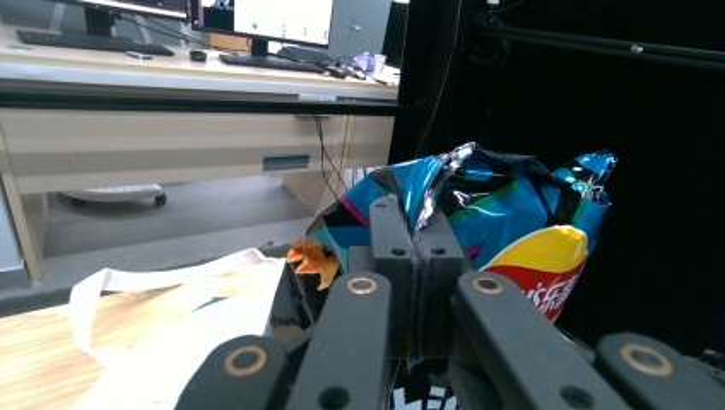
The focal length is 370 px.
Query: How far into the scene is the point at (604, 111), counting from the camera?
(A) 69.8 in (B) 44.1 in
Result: B
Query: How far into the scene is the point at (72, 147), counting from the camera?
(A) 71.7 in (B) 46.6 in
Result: B
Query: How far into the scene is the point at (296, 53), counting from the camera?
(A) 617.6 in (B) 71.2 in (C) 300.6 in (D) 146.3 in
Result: B
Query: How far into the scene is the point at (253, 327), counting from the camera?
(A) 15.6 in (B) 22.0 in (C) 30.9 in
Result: A
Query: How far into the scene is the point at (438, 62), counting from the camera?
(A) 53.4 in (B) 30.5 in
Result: A
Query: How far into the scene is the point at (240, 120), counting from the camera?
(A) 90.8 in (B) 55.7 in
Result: B
